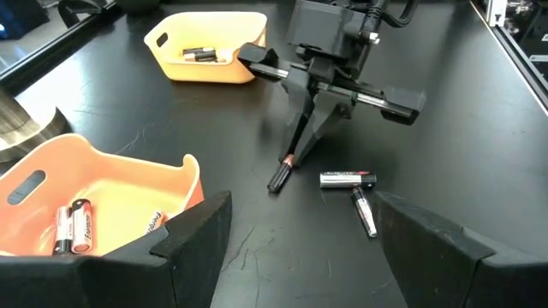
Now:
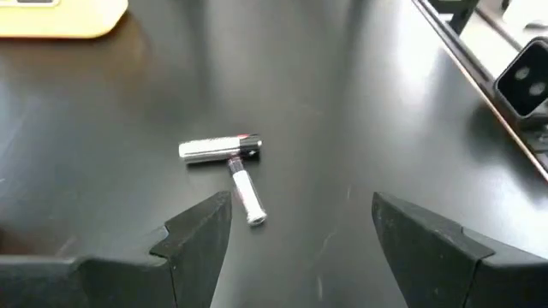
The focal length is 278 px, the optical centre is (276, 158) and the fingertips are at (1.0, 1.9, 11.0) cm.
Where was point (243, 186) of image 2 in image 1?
[364, 208]
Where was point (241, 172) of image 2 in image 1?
[362, 199]
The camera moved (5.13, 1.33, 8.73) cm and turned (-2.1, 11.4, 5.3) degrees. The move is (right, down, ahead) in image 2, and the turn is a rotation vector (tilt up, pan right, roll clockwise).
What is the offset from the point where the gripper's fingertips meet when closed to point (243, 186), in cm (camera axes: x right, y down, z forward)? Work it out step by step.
Match in image 1: (364, 208)
Lens distortion: small
With the camera's turn undone = (364, 208) rotated by (2.1, -11.4, -5.3) degrees = (309, 190)
Parallax in x = 309 - 243 = 66 px
Pixels from centre = 309 - 276 = 33 px
Depth = (focal length * move right - pixels from centre * move ahead) / parallax = (278 * 5.13 - 33 * 8.73) / 66 = (1426.14 - 288.09) / 66 = 1138.05 / 66 = 17.2 cm
Right of the camera = (x - centre x) * depth / focal length = (243 - 276) * 17.2 / 278 = -2.0 cm
Down from the camera = (y - centre y) * depth / focal length = (186 - 158) * 17.2 / 278 = 1.7 cm
Offset = (right, down, depth) - fingertips = (-2.0, 1.7, 17.2) - (1.0, 1.9, 11.0) = (-3.0, -0.2, 6.2) cm
Would closing now pinch that exact spot? no
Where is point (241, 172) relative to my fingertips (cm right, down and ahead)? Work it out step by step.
Match in image 1: (362, 199)
Lens distortion: small
With the camera's turn undone = (362, 199) rotated by (2.1, -11.4, -5.3) degrees = (307, 182)
Parallax in x = 307 - 241 = 66 px
Pixels from centre = 307 - 276 = 31 px
Depth = (focal length * move right - pixels from centre * move ahead) / parallax = (278 * 5.13 - 31 * 8.73) / 66 = (1426.14 - 270.63) / 66 = 1155.51 / 66 = 17.5 cm
Right of the camera = (x - centre x) * depth / focal length = (241 - 276) * 17.5 / 278 = -2.2 cm
Down from the camera = (y - centre y) * depth / focal length = (172 - 158) * 17.5 / 278 = 0.9 cm
Offset = (right, down, depth) - fingertips = (-2.2, 0.9, 17.5) - (1.0, 1.9, 11.0) = (-3.2, -1.0, 6.5) cm
Would closing now pinch that exact spot? no
